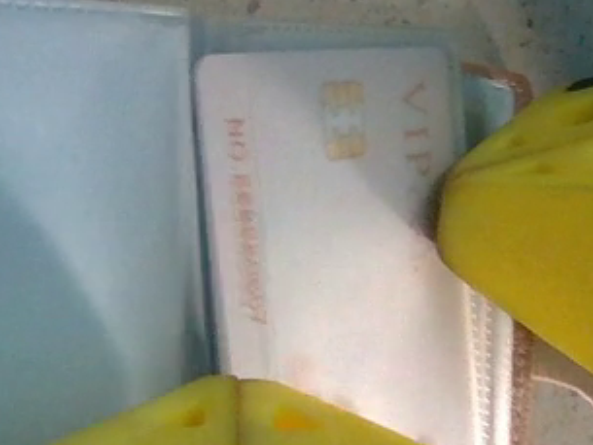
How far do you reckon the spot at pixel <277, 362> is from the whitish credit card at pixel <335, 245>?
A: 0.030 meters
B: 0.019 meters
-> B
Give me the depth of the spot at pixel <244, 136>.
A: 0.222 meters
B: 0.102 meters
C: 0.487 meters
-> B
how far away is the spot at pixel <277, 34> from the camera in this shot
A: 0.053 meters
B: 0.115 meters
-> B
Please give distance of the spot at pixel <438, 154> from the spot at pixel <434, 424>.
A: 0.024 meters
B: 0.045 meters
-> B
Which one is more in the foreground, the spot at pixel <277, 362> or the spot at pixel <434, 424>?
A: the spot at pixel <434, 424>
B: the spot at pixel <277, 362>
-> B
